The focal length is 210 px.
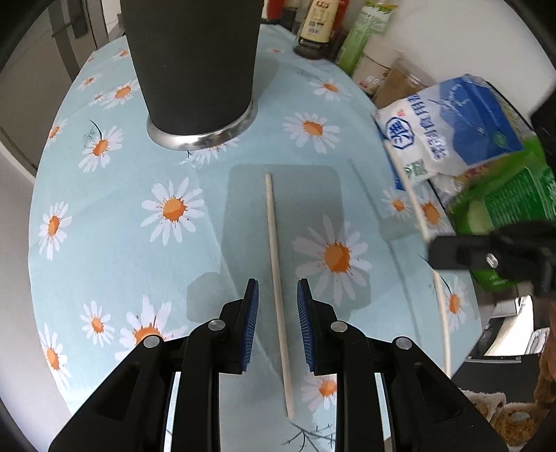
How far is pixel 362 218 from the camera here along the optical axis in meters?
0.179

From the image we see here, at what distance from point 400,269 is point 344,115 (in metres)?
0.182

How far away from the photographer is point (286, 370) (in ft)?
0.423

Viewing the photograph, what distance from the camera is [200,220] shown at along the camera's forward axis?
0.509 ft

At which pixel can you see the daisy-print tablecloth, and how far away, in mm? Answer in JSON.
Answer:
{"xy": [115, 222], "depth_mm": 141}

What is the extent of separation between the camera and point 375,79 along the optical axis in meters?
0.215

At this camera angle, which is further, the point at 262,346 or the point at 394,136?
the point at 394,136

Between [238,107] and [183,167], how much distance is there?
7.4 centimetres

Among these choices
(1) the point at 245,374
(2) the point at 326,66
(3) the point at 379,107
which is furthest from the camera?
(2) the point at 326,66

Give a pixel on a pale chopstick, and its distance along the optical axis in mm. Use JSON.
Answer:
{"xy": [276, 264], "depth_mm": 154}

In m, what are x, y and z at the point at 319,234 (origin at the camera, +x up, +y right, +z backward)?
(-0.002, 0.031, -0.167)

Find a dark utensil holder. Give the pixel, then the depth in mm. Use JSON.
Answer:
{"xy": [193, 58], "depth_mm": 98}

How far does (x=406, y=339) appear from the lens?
0.065m

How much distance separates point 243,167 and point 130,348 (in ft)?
0.573

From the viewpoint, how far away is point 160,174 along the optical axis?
16.1 cm

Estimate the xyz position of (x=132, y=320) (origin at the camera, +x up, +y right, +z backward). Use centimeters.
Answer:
(-6.5, -10.9, -12.2)

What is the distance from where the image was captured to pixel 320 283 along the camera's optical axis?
6.09 inches

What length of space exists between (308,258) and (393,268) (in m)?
0.080

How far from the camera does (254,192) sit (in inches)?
6.67

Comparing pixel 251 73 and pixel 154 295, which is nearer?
pixel 154 295
